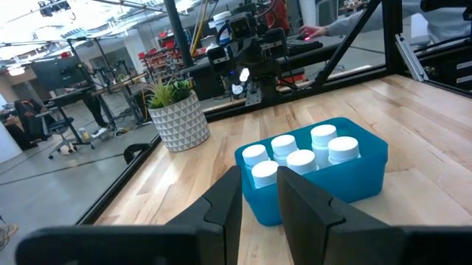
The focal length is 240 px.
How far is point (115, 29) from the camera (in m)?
3.276
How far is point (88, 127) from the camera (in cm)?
356.0
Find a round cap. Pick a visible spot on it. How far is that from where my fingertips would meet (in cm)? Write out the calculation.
Where the fingertips would meet: pixel (260, 176), depth ≈ 11.0 cm
Round cap: pixel (254, 153), depth ≈ 27.8 cm
Ahead = object depth − fingertip depth = 27.8 − 11.0 = 16.8 cm
Right of the fingertips ≈ 0.9 cm
Down from the fingertips ≈ 0.3 cm
Straight-line distance = √(ahead² + right² + down²) = √(16.8² + 0.9² + 0.3²) = 16.8 cm
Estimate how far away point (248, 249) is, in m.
0.253
